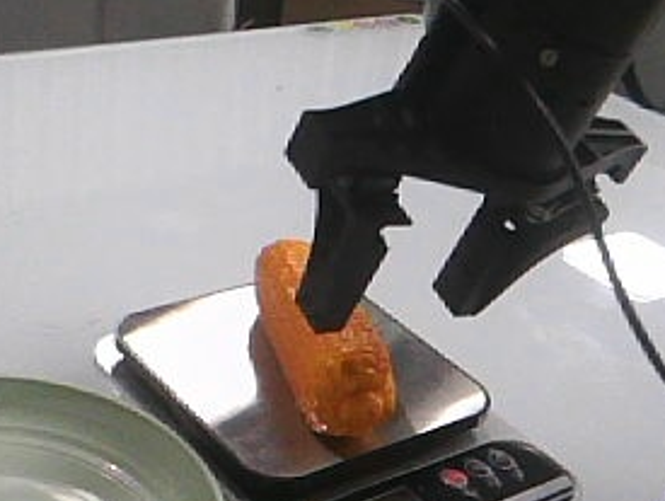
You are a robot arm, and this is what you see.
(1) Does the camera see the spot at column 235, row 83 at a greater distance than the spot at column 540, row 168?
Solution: Yes
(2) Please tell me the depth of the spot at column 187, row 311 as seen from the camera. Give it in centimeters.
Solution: Around 57.4 centimetres
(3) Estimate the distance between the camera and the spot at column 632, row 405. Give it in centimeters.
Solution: Around 62.7 centimetres
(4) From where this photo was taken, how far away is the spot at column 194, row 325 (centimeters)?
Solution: Around 56.4 centimetres
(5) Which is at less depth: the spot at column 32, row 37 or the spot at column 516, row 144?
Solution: The spot at column 516, row 144
